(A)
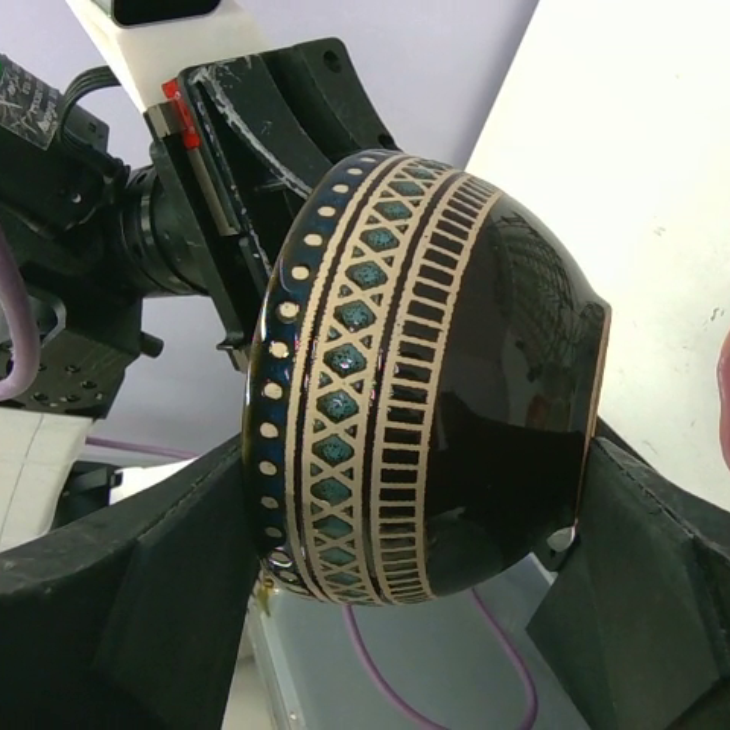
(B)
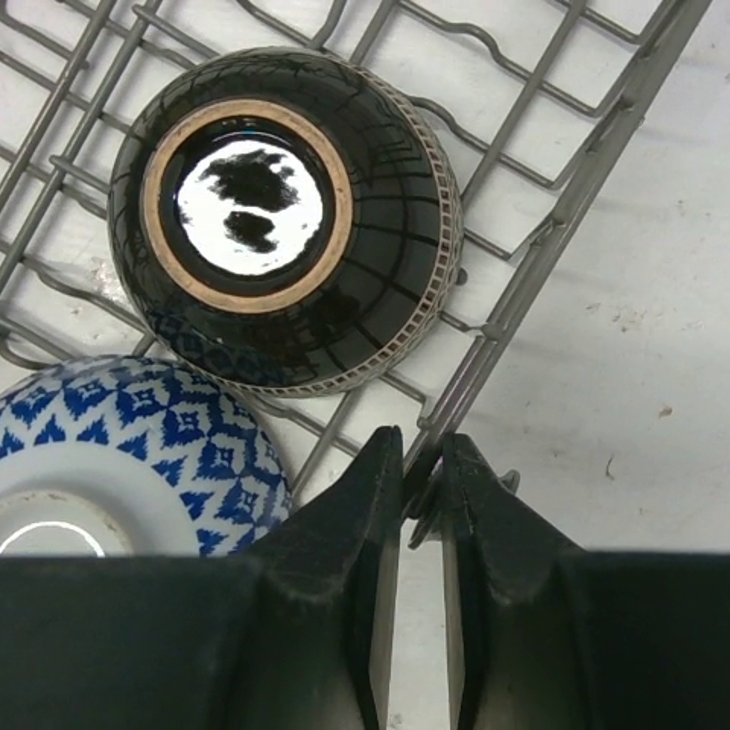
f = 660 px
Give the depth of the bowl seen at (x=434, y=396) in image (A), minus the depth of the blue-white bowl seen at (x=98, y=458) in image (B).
-6.1 centimetres

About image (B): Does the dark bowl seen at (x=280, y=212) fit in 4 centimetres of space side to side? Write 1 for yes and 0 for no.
0

